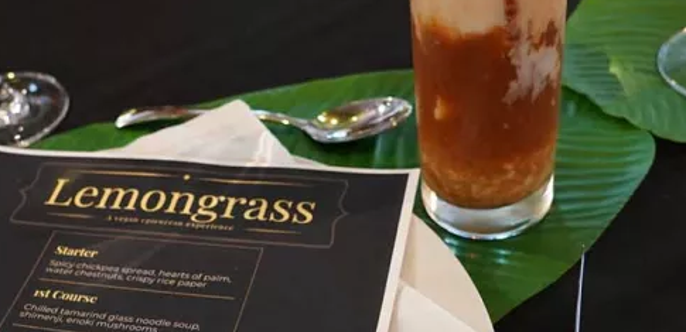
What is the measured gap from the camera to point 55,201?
64 centimetres

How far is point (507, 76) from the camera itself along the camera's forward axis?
1.93ft

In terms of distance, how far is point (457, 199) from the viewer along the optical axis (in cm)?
63

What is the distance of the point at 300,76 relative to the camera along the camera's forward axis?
0.80 meters

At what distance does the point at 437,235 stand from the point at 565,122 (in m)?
0.16

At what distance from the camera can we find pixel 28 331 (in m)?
0.55

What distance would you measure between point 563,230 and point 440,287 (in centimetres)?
11

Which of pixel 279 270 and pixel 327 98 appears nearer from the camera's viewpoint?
pixel 279 270

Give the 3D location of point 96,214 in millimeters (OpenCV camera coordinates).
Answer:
(-150, 29, 626)

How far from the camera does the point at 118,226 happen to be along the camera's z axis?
2.02 ft

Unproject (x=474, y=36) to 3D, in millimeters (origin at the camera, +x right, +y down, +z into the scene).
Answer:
(72, -72, 573)

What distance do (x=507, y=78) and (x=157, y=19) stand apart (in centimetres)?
41

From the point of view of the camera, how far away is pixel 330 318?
53cm

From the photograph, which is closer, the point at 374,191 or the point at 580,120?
the point at 374,191

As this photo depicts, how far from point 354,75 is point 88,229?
0.86 ft

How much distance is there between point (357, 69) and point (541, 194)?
22 centimetres

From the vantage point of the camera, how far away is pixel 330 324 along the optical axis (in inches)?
20.9

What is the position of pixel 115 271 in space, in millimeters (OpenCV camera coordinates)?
(-128, 60, 582)

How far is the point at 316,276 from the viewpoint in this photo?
561 mm

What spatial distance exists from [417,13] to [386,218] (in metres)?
0.12

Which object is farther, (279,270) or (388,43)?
(388,43)
